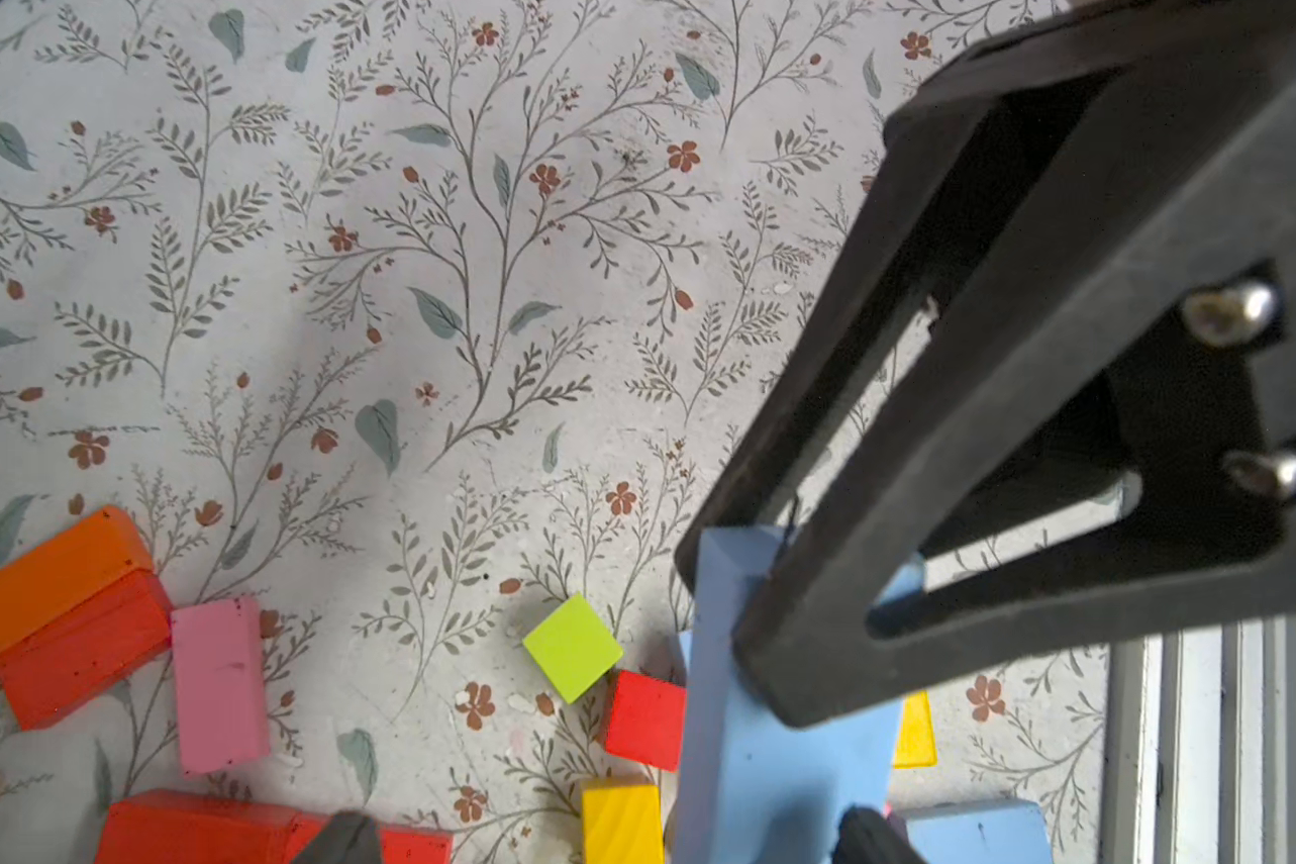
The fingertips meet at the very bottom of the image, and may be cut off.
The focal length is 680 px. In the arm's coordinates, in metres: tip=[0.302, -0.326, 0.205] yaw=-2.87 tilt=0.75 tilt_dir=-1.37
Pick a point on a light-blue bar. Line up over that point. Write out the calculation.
Light-blue bar: pixel (760, 784)
Where the gripper would land: (588, 728)
Gap right in the image ≈ 0.019 m
Gap up in the image ≈ 0.007 m (as if seen from straight overhead; perspective puts the point's pixel below the landing spot)
Image right, in the arm's axes = (cos(yaw), sin(yaw)) = (cos(-2.87), sin(-2.87)) = (-0.963, -0.268)
Image up, in the arm's axes = (-sin(yaw), cos(yaw)) = (0.268, -0.963)
Move = gap right × image right + gap up × image up = 0.019 × (-0.963, -0.268) + 0.007 × (0.268, -0.963) = (-0.016, -0.012) m
Goal = tip + move = (0.302, -0.326) + (-0.016, -0.012) = (0.286, -0.338) m
Length of the move = √((-0.016)² + (-0.012)²) = 0.02000 m
Lined up already (within 0.02 m)? 0.02000 ≥ 0.02, so no
